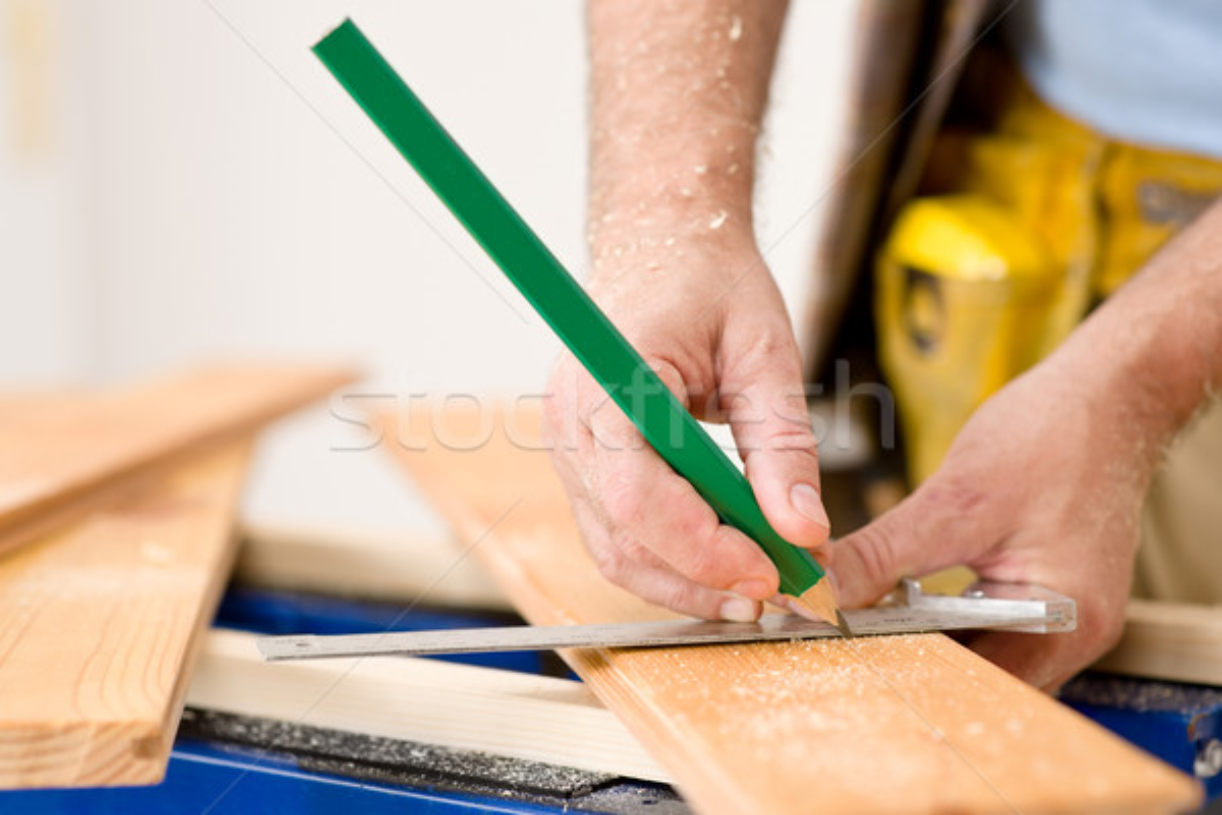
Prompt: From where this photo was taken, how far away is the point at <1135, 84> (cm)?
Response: Roughly 82.9 cm from the viewpoint.

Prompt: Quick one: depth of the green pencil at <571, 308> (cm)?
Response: Maybe 56.6 cm.

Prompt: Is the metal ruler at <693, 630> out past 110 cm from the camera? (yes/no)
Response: No.

